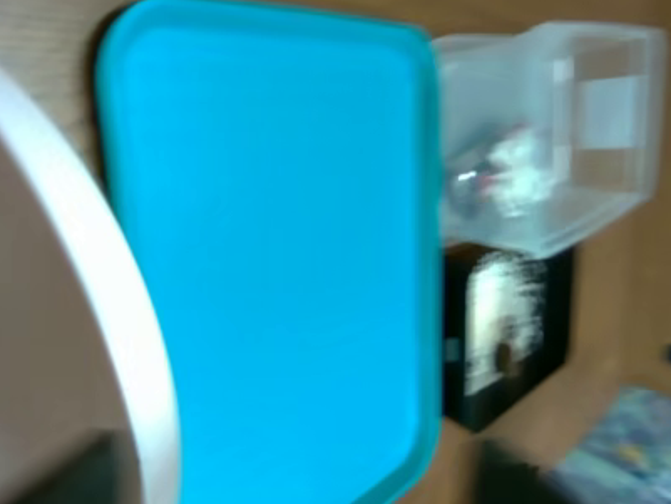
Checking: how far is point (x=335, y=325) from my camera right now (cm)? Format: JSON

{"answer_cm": 43.5}

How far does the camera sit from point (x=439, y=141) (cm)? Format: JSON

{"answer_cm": 48.7}

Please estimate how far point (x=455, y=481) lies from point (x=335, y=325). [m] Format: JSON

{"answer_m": 0.304}

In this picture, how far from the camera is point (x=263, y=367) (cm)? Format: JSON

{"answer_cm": 38.2}

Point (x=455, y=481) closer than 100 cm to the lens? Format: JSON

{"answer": true}

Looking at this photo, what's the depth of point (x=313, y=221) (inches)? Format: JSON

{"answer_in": 15.9}

